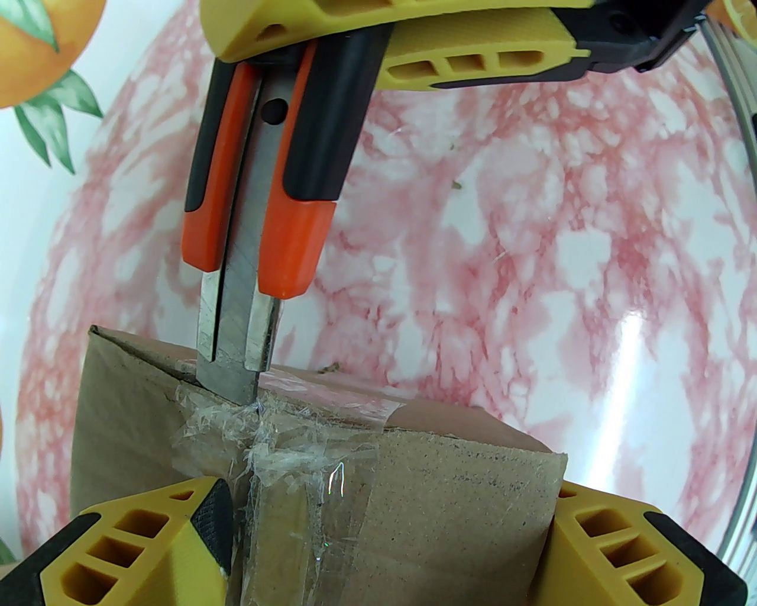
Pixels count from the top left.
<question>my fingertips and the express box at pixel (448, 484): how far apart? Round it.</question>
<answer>Approx. 0.03 metres</answer>
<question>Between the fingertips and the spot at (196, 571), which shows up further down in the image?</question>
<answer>The spot at (196, 571)</answer>
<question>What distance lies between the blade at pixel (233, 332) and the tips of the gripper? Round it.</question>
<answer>Approx. 0.05 metres</answer>
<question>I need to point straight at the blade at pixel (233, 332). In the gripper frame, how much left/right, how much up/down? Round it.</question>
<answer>0.02 metres to the left / 0.04 metres up</answer>
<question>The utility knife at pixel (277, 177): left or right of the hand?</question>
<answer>Left</answer>
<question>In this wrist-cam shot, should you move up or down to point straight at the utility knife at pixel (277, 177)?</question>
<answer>Up</answer>
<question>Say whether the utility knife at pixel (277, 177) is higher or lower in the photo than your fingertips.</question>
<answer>Higher</answer>
